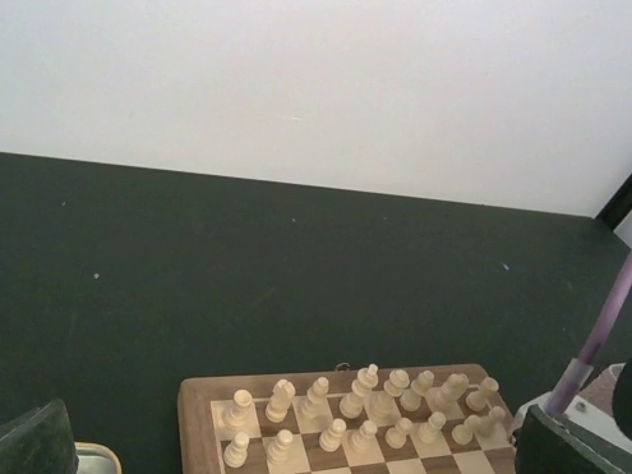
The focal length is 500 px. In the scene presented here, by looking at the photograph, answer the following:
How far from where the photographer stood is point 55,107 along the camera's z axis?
1.886 feet

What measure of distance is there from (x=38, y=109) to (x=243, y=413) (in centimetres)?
44.4

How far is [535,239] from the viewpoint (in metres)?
0.782

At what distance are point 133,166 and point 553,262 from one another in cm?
60.0

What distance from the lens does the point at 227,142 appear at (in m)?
0.662

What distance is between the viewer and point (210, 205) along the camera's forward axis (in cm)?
60.3

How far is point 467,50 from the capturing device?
67.0 cm

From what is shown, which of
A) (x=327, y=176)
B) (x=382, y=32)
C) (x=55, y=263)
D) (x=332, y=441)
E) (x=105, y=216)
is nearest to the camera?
(x=332, y=441)

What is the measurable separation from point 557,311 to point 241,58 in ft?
1.647

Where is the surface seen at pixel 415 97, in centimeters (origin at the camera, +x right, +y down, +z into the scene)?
(13.4, -18.8, 69.6)

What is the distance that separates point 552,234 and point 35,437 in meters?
0.846

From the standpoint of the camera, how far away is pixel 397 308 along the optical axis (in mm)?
554

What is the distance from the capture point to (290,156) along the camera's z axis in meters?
0.703

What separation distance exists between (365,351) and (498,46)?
0.451 metres

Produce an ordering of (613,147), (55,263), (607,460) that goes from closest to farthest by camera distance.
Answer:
(607,460), (55,263), (613,147)

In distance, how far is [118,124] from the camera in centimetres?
60.8

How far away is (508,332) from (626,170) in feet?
1.662

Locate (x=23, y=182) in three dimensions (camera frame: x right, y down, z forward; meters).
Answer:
(-0.322, -0.060, 0.536)

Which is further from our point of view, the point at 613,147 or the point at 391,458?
the point at 613,147

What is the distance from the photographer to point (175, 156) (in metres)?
0.656

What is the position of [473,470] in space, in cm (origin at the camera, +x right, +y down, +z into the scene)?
(12.3, 18.4, 38.7)

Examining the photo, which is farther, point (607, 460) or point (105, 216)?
point (105, 216)

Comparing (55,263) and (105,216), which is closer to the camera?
(55,263)
